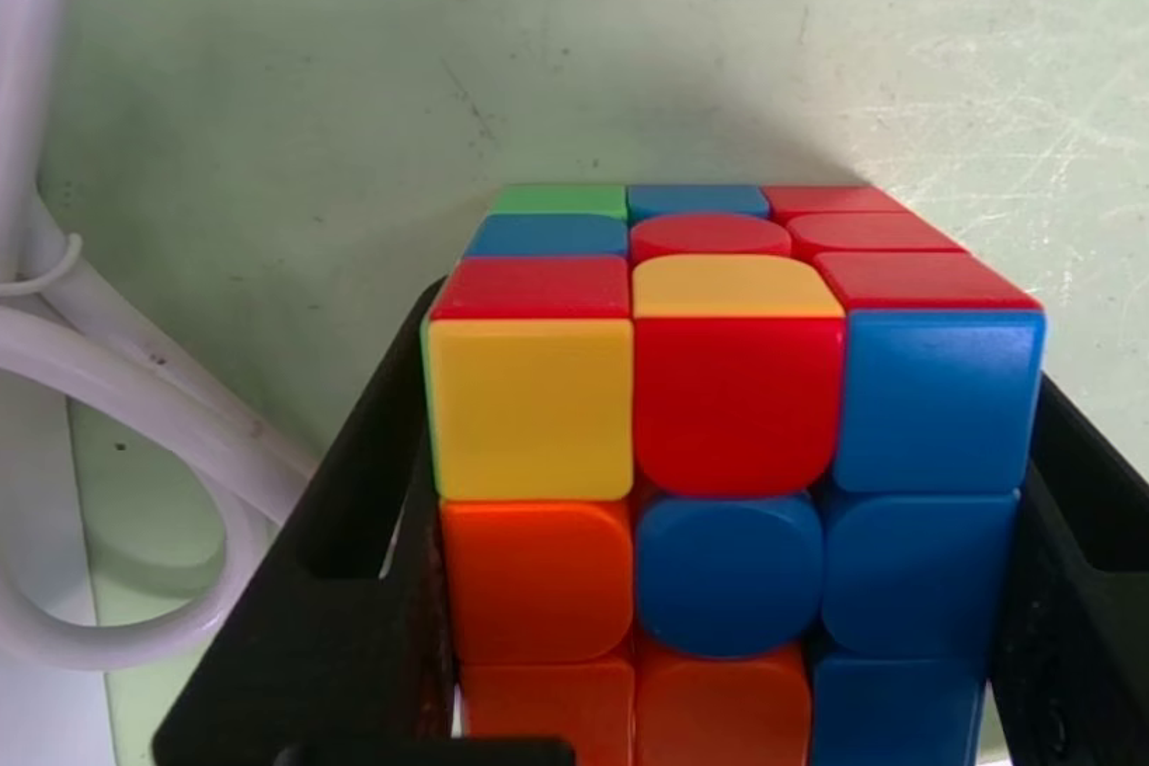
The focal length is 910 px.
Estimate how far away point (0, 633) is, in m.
0.121
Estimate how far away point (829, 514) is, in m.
0.093
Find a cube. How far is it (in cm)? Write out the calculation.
Location: (727, 481)
Edge pixels: (634, 364), (842, 364)
Apparent size = 842 - 634 = 208 px
Physical size ≈ 2.0 cm
Depth = focal length · physical size / apparent size = 910 · 2.0 / 208 = 8.8 cm
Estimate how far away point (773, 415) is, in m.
0.088
